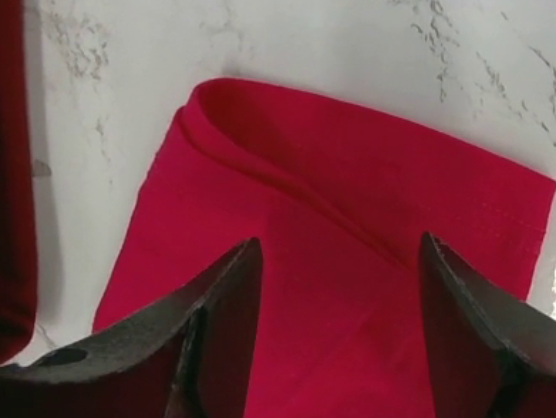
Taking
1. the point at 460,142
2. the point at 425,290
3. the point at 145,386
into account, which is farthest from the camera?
the point at 460,142

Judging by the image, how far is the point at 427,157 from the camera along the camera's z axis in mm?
155

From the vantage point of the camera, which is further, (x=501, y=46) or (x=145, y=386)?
(x=501, y=46)

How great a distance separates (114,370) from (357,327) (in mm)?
109

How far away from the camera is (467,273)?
0.363 feet

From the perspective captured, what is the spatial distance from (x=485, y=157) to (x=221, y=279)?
3.33 inches

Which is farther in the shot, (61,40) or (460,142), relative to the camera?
(61,40)

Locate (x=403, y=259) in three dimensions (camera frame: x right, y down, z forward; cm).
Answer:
(3.7, 1.5, 16.1)

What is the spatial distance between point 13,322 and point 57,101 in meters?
0.07

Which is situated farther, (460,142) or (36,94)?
(36,94)

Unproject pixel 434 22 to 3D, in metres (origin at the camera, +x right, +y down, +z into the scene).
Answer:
(0.044, -0.053, 0.152)

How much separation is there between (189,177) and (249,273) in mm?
51

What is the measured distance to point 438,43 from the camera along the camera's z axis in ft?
0.50

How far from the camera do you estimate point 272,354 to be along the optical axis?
173 mm

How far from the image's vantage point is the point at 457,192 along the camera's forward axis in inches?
6.06

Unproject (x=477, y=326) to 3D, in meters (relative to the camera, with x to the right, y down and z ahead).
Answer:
(0.031, 0.018, 0.084)

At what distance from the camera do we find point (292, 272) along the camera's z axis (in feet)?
0.55

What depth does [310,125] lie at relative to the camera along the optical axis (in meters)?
0.16

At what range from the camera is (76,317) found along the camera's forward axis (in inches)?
7.77

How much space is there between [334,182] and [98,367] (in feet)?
0.34

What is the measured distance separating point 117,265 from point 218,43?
76 millimetres

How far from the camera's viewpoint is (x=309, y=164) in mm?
163

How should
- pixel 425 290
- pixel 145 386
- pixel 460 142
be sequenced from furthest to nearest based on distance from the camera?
1. pixel 460 142
2. pixel 425 290
3. pixel 145 386
